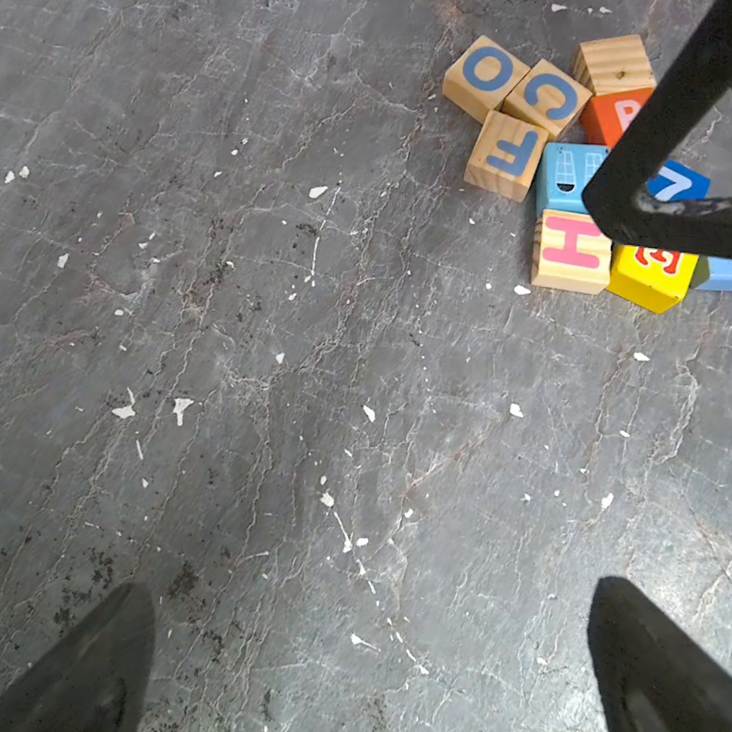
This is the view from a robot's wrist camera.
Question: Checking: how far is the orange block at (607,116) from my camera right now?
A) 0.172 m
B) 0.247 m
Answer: B

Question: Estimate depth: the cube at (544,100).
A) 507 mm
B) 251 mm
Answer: B

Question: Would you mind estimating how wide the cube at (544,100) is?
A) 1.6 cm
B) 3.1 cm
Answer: B

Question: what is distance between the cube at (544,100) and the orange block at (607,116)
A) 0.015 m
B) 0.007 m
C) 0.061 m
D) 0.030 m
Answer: D

